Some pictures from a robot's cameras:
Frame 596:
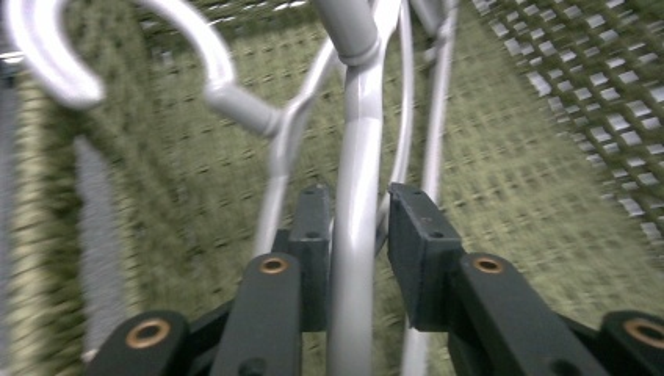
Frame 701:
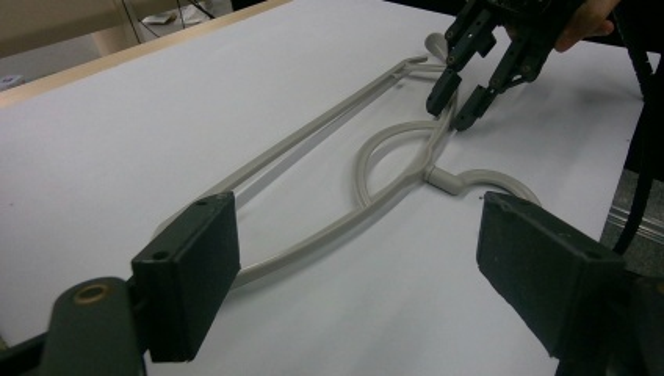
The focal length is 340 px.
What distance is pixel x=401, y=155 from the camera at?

28.7 cm

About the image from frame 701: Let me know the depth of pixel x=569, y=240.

7.1 cm

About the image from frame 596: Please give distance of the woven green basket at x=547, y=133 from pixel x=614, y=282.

9.9 cm

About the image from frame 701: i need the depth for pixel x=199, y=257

7.5 cm

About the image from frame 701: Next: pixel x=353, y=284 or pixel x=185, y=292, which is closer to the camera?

pixel x=185, y=292

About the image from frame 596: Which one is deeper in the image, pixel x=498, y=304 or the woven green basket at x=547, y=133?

the woven green basket at x=547, y=133

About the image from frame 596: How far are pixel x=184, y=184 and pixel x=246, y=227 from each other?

5.3 cm

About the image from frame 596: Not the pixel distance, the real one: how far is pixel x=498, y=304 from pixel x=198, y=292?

17.1 cm

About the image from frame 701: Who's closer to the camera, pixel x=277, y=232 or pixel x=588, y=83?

pixel x=277, y=232

